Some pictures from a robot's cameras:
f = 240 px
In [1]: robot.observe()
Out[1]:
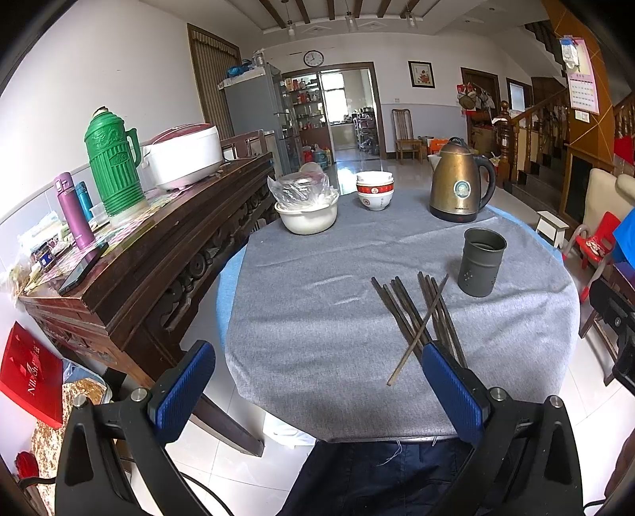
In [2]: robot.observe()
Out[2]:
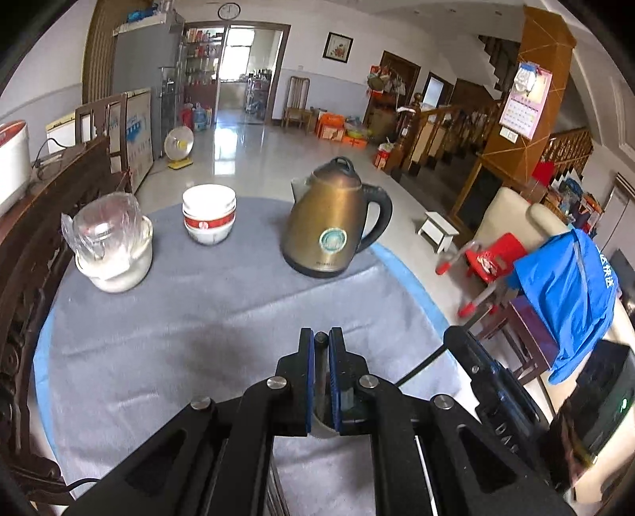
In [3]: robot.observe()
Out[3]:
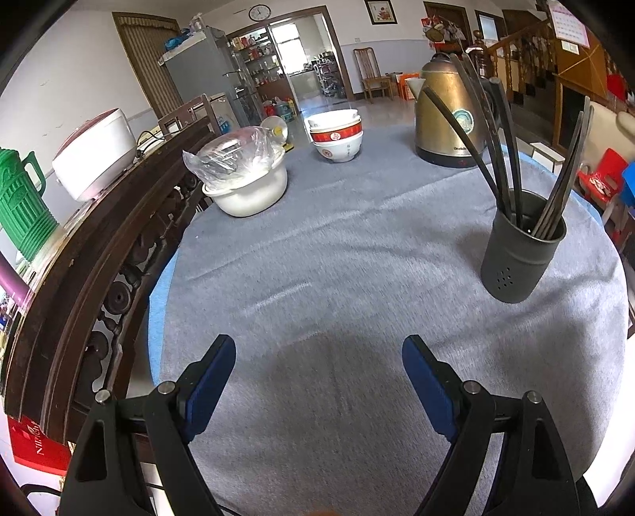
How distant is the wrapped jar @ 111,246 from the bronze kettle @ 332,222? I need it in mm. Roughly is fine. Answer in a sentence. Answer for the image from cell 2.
My estimate is 395 millimetres.

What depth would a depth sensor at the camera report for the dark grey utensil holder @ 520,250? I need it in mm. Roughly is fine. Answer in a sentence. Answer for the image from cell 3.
The camera is 159 millimetres from the dark grey utensil holder @ 520,250.

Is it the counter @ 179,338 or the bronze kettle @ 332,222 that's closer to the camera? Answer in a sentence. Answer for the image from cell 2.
That's the counter.

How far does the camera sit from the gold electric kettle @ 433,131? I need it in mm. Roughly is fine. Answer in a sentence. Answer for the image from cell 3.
It's 370 millimetres away.

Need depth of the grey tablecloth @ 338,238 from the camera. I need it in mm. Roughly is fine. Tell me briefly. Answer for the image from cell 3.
Around 349 millimetres.

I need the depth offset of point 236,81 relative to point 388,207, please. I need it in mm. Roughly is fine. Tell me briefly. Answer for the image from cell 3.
Roughly 1726 millimetres farther from the camera.

